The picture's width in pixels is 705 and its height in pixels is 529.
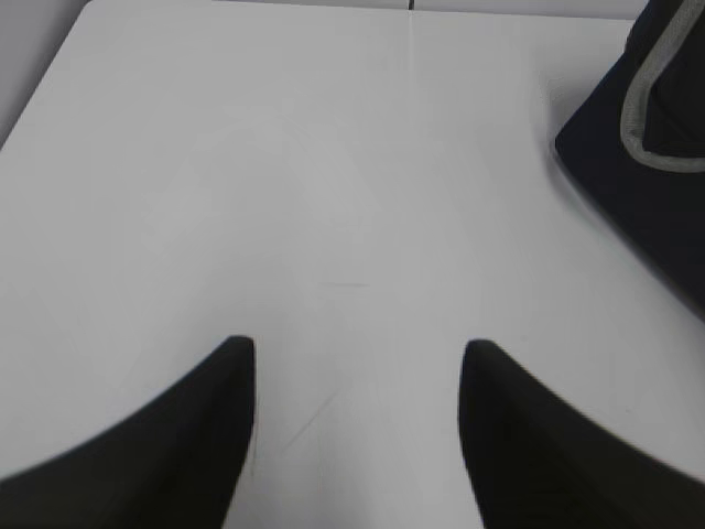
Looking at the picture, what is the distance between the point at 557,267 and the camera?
44.0 cm

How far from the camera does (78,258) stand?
42.4 centimetres

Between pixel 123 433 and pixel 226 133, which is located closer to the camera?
pixel 123 433

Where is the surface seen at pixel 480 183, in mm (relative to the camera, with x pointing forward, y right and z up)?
(494, 117, 57)

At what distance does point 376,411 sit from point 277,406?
66 mm

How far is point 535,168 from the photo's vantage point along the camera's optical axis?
51.0cm

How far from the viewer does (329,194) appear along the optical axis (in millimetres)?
478

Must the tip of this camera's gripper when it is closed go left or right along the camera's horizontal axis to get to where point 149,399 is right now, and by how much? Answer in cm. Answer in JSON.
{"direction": "left", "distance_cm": 13.6}

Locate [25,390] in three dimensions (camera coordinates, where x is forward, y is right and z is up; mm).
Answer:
(357, -213, -94)

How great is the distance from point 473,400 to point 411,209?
1.205 feet

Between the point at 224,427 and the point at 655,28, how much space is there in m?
0.39

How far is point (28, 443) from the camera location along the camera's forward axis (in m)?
0.34

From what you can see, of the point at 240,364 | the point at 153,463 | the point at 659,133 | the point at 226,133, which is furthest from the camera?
the point at 226,133

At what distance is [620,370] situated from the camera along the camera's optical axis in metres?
0.39

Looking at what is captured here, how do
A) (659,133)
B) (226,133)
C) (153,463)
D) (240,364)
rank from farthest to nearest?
1. (226,133)
2. (659,133)
3. (240,364)
4. (153,463)

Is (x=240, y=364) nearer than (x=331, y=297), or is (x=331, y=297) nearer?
(x=240, y=364)

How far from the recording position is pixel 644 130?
1.285 ft

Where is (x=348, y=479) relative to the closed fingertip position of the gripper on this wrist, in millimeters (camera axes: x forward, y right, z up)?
(212, -5, -111)

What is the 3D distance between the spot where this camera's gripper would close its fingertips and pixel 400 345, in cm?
27.5

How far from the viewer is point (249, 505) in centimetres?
32.2

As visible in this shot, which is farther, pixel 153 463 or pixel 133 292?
pixel 133 292

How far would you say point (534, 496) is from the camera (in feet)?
0.26

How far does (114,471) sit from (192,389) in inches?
0.98

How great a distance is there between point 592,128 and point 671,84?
0.09m

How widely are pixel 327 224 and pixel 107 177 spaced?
0.20 metres

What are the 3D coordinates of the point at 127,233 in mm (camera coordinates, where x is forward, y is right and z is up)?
(441, -183, 11)

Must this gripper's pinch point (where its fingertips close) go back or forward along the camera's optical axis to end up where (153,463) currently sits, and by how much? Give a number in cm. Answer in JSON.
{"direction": "back", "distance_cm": 5.3}
